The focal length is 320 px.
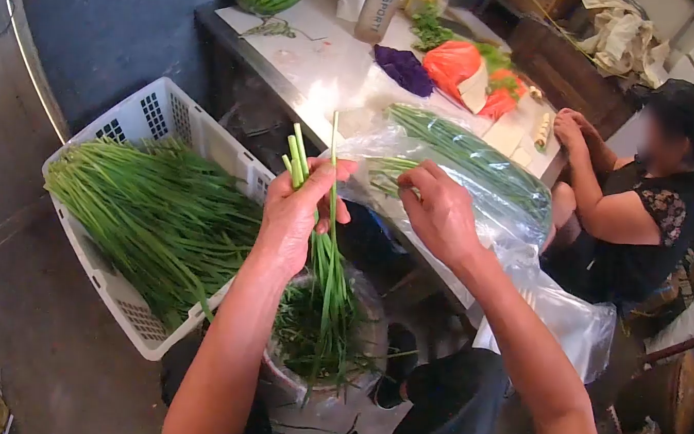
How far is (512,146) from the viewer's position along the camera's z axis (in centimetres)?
64.1

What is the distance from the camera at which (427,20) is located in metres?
0.781

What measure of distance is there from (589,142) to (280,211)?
96.8 cm

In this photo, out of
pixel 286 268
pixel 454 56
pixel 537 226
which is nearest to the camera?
pixel 286 268

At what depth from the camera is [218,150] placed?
566 millimetres

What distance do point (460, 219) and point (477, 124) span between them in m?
0.402

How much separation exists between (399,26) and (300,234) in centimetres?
77.6

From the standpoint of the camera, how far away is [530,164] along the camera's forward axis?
0.642 m

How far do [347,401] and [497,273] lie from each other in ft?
1.978

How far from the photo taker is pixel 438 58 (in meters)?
0.657

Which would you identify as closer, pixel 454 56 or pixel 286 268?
pixel 286 268

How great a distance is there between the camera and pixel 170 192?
1.675ft

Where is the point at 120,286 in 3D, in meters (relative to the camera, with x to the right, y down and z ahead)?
(-0.376, 0.114, 0.417)

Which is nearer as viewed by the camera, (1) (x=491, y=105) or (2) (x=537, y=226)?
(2) (x=537, y=226)

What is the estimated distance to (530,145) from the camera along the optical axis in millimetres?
673

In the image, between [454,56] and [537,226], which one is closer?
[537,226]

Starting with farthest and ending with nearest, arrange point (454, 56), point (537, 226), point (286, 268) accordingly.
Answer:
point (454, 56), point (537, 226), point (286, 268)

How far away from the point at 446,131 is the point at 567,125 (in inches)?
19.55

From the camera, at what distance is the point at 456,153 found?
0.519 metres

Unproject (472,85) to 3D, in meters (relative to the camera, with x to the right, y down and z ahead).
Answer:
(0.287, -0.301, 0.640)

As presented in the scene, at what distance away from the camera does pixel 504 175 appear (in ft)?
1.717

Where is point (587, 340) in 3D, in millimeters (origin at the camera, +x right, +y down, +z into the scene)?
(625, 317, 597)

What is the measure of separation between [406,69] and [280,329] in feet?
2.070
